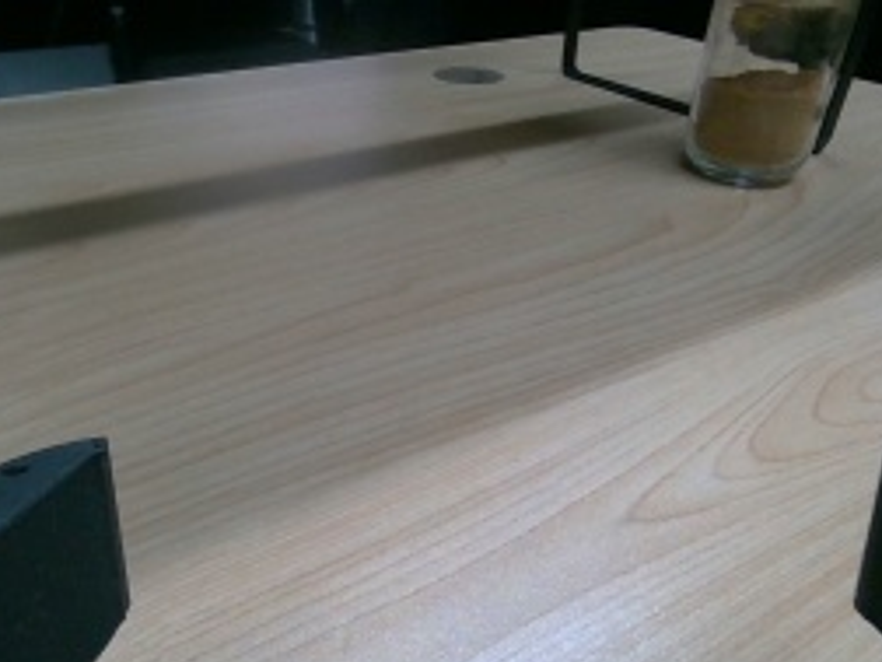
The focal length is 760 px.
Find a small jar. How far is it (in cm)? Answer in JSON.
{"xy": [761, 92], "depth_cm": 42.5}
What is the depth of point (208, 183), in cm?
44.7
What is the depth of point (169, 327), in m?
0.307
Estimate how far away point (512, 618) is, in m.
0.190
